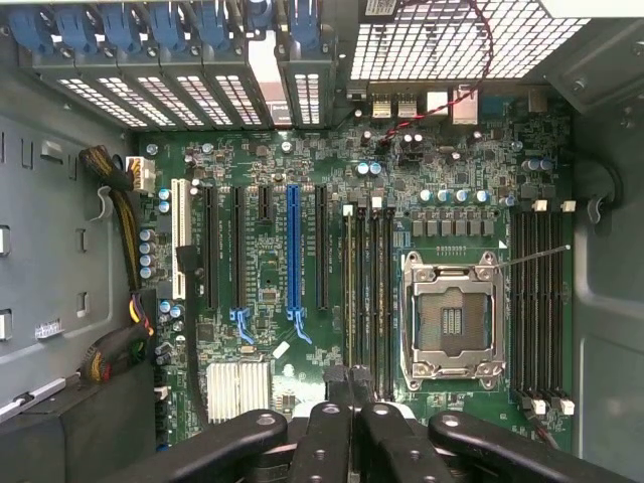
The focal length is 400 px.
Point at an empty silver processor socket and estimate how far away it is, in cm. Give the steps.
Position in the image: (452, 319)
Edges: (451, 265), (453, 379)
Size in pixels = sqrt((453 - 451)**2 + (379 - 265)**2) = 114 px
Physical size ~ 8.4 cm
Distance = focal length * physical size / size in pixels = 400 * 8.4 / 114 = 29.5 cm
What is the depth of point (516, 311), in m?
0.29
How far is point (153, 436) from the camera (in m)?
0.27
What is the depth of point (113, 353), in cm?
22.9
